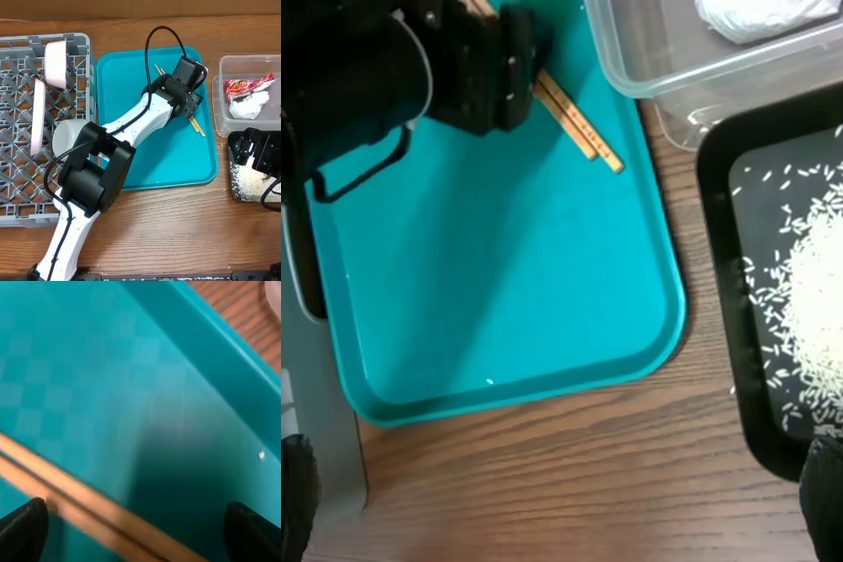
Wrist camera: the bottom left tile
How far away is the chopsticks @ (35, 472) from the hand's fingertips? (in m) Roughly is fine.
0.05 m

